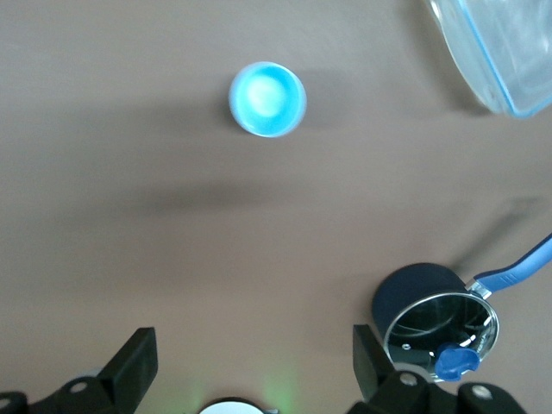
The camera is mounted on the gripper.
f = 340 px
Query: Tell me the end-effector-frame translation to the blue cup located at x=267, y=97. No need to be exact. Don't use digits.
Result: Zero inches to the right, seven inches up and eleven inches forward
